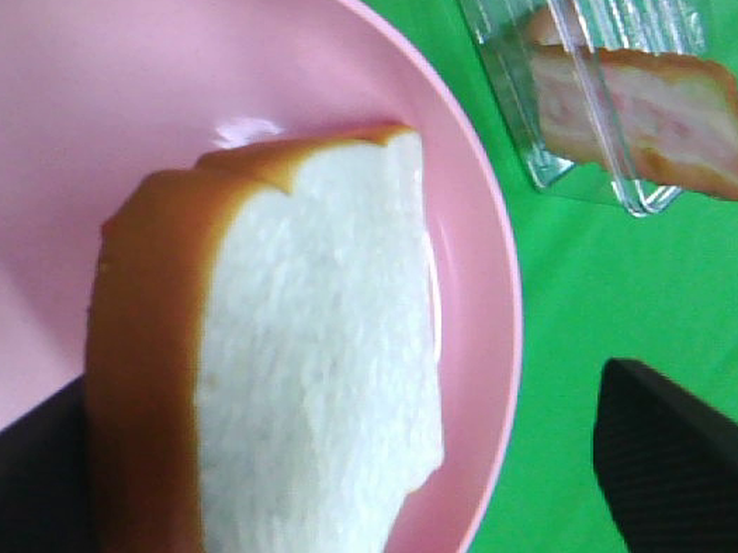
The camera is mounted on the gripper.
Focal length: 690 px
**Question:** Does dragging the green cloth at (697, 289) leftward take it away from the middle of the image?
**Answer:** no

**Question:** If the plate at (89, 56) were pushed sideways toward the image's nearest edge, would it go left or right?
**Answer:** left

